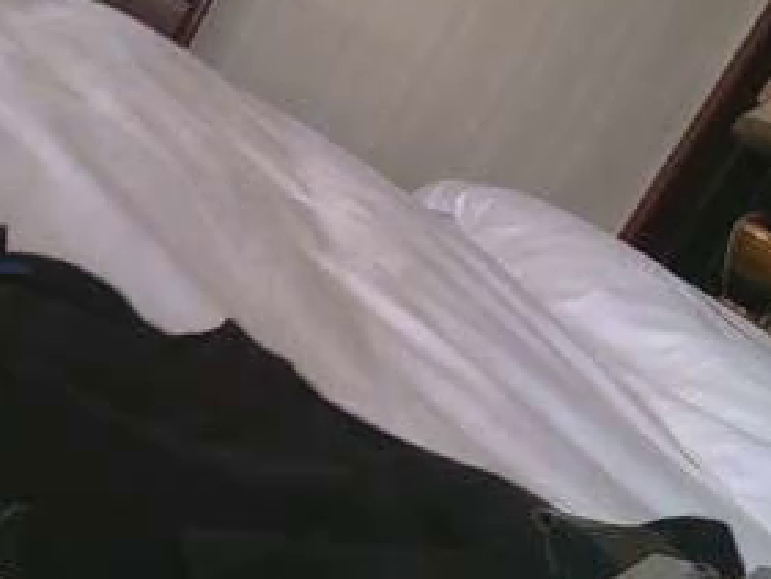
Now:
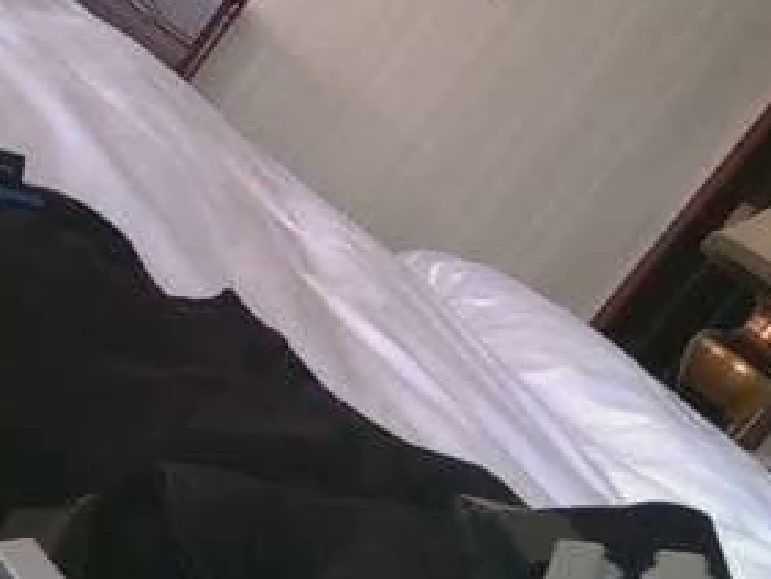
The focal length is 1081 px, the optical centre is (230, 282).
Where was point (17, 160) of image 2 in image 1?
[0, 230]
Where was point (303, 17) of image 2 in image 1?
out of view
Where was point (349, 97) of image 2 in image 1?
[358, 25]
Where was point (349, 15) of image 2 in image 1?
out of view
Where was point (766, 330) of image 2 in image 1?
out of view
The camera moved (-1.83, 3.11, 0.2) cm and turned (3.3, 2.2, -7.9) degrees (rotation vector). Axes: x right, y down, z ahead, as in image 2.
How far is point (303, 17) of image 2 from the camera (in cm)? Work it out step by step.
Same point in image 1: out of view, so can't triangulate
Depth ≈ 345.8 cm
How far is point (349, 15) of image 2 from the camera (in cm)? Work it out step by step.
Same point in image 1: out of view, so can't triangulate
Depth ≈ 346.0 cm
